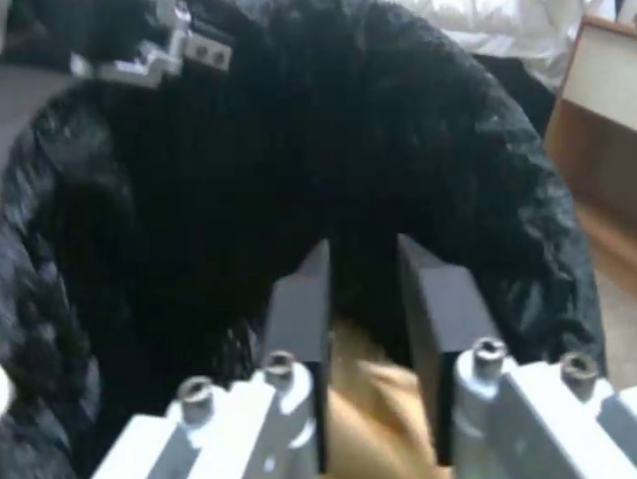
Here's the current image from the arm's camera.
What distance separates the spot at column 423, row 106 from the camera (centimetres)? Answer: 24.4 centimetres.
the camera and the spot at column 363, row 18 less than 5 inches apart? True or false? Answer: False.
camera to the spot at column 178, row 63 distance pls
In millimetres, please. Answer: 227 millimetres.
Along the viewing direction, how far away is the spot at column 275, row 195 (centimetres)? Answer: 29.2 centimetres.
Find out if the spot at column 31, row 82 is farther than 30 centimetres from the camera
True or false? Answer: True.
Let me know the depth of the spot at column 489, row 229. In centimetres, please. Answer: 21.8 centimetres.
